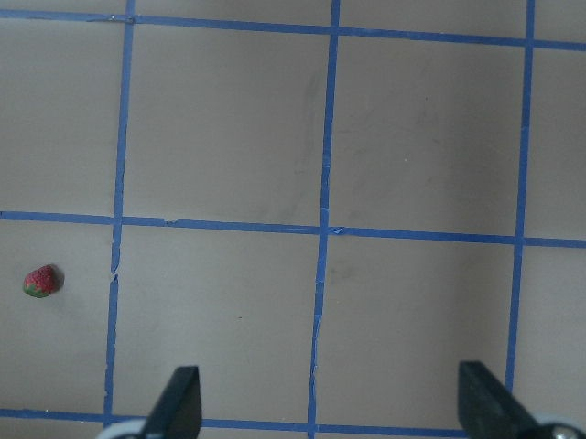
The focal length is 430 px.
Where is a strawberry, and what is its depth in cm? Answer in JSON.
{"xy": [39, 281], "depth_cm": 47.5}
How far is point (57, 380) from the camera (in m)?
0.502
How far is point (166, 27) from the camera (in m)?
0.500
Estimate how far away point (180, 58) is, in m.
0.501
